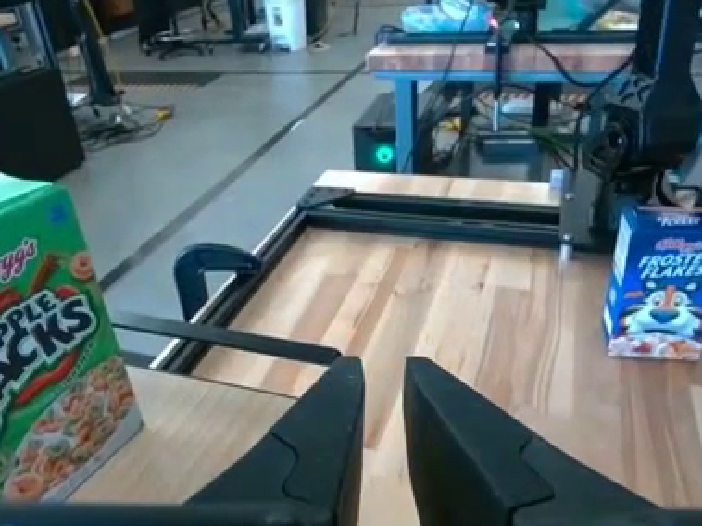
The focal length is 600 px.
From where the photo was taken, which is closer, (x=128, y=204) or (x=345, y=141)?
(x=128, y=204)

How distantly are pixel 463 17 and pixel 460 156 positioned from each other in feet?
2.724

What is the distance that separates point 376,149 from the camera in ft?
7.489

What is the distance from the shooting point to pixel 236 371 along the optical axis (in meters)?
0.533

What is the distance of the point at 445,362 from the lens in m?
0.528

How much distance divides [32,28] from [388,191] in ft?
13.186

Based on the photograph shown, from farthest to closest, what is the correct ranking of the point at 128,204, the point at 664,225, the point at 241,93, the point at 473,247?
1. the point at 241,93
2. the point at 128,204
3. the point at 473,247
4. the point at 664,225

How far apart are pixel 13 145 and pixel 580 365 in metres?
3.575

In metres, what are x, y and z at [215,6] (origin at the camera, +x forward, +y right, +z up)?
(6.333, -1.422, 2.690)

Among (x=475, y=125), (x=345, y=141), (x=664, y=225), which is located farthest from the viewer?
(x=345, y=141)

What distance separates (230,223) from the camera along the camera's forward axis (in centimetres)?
286.9

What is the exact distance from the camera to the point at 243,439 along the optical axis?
0.863 ft

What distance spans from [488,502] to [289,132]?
13.345 feet

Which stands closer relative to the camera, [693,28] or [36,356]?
[36,356]

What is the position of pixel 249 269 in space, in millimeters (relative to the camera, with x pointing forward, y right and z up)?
(647, -110, -7)

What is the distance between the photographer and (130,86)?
17.325 feet

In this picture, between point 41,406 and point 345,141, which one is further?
point 345,141

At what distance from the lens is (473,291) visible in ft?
2.046

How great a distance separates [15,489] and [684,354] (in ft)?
1.629

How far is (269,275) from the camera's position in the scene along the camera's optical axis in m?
0.676

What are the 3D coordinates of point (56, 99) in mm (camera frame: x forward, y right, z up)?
(3570, -1767, 982)

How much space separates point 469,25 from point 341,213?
1269mm

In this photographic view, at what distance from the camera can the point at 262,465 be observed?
6.5cm
